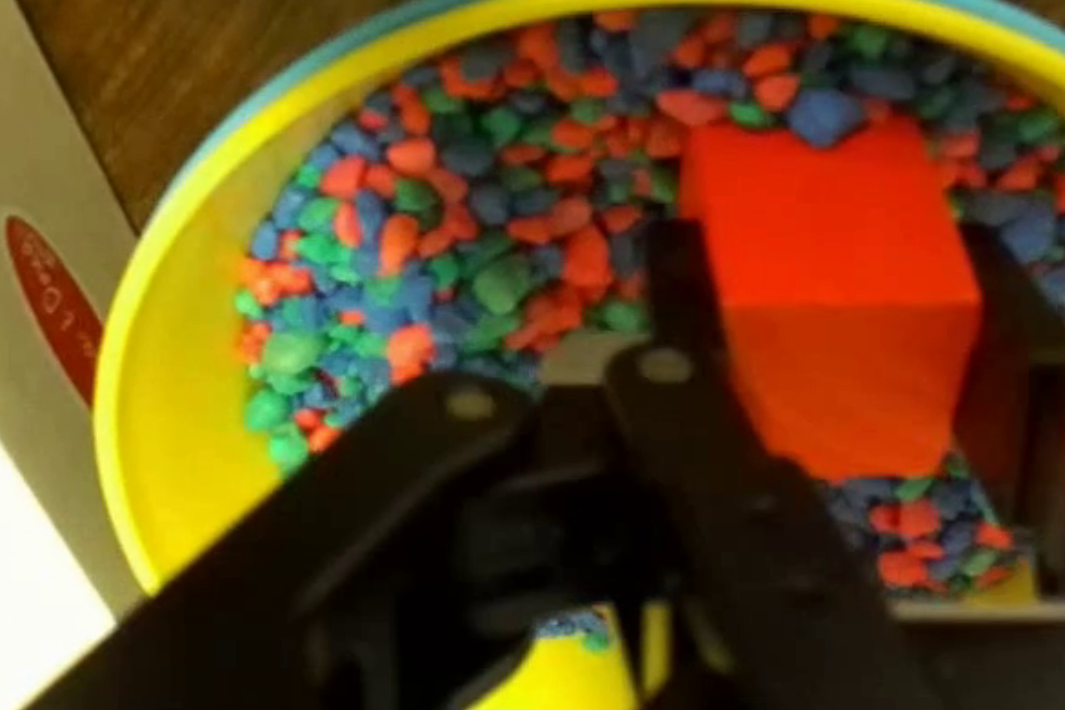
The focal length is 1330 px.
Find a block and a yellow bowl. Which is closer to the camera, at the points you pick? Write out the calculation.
Block: at (842, 271), depth ≈ 15.4 cm
Yellow bowl: at (179, 456), depth ≈ 21.1 cm
Depths: 15.4 < 21.1
Closer: block
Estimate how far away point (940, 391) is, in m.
0.156
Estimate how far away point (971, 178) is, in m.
0.186
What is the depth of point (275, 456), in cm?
23.0
